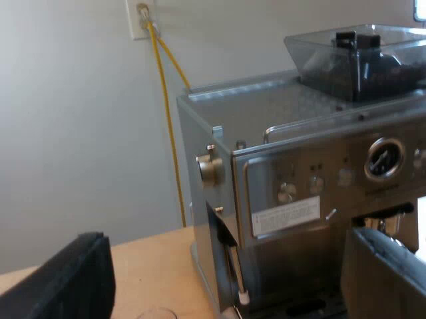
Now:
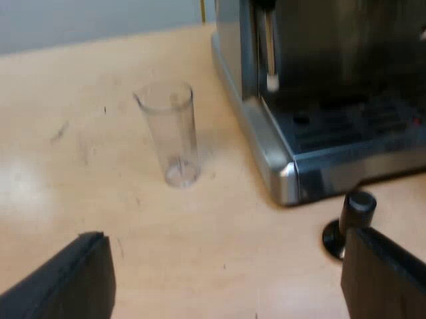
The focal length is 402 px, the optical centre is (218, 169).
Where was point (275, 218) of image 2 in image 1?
out of view
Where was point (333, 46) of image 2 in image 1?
[289, 260]
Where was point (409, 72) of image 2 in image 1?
hidden
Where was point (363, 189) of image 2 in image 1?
out of view
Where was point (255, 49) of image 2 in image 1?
[227, 269]
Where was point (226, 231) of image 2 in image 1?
out of view
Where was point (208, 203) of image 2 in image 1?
out of view
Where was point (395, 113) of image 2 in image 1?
[349, 317]
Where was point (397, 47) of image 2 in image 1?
[341, 255]
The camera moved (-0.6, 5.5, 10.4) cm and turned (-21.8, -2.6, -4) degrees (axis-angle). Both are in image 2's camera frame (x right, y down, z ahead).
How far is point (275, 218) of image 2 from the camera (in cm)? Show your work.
In image 1: out of view, so can't triangulate
Depth by eye ≈ 40.8 cm
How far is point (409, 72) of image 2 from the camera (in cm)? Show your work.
In image 1: hidden, so can't triangulate
Depth by eye ≈ 47.3 cm
